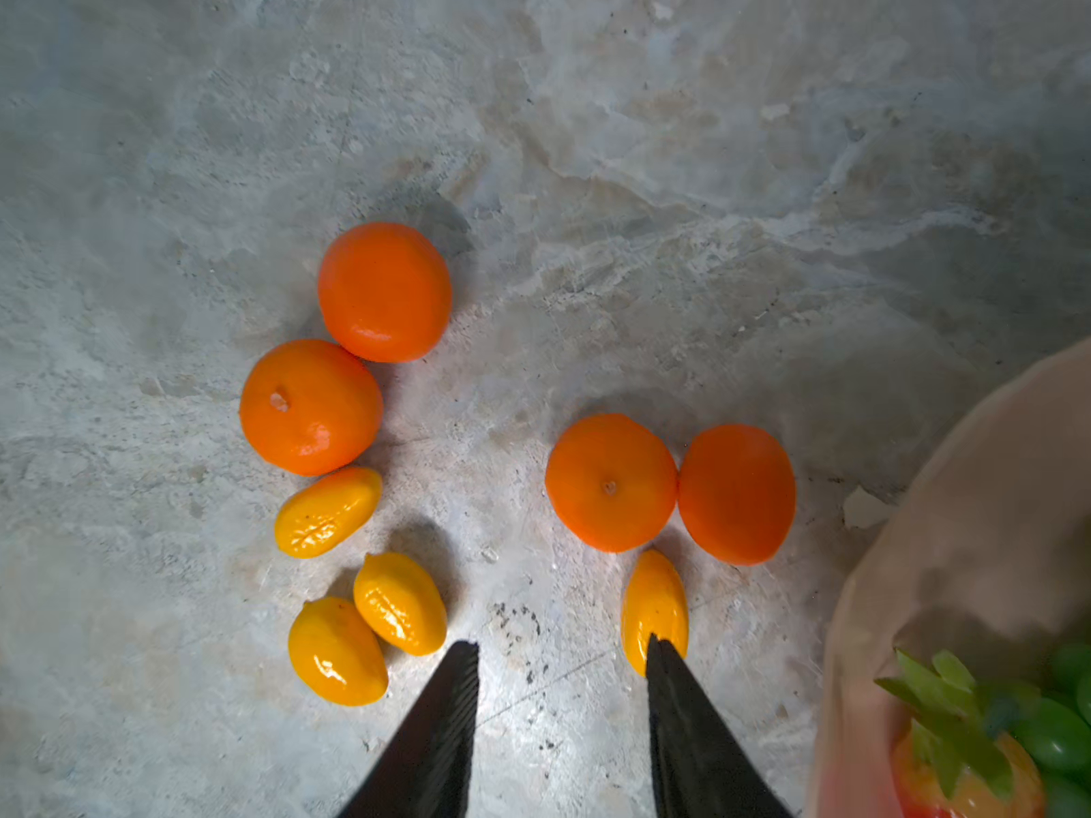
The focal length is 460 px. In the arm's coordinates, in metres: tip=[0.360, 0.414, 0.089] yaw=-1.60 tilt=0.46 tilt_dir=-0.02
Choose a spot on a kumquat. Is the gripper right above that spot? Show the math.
Kumquat: pixel (654, 609)
Where the gripper would land: (553, 544)
Error right in the image ≈ 0.033 m
Error up in the image ≈ -0.014 m
Image right, in the arm's axes = (cos(yaw), sin(yaw)) = (cos(-1.60), sin(-1.60)) = (-0.029, -1.000)
Image up, in the arm's axes = (-sin(yaw), cos(yaw)) = (1.000, -0.029)
Move = error right × image right + error up × image up = 0.033 × (-0.029, -1.000) + (-0.014) × (1.000, -0.029) = (-0.015, -0.033) m
New position = tip + move = (0.360, 0.414) + (-0.015, -0.033) = (0.345, 0.381) m
Distance to move = √((-0.015)² + (-0.033)²) = 0.036 m
Lined up (within 0.02 m)? 0.036 ≥ 0.02, so no
